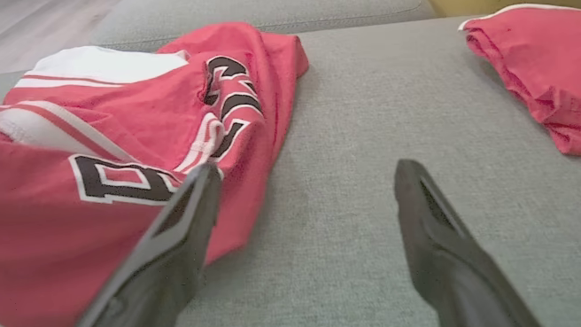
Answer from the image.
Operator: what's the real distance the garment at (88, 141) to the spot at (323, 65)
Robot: 22.7 centimetres
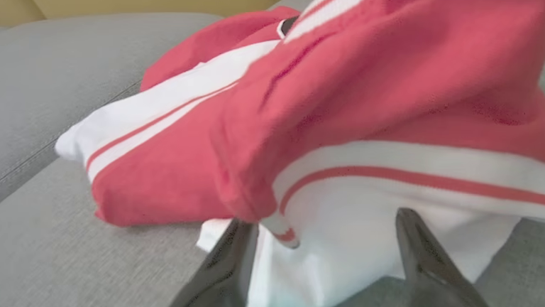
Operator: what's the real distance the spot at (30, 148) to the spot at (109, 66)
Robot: 18.7 centimetres
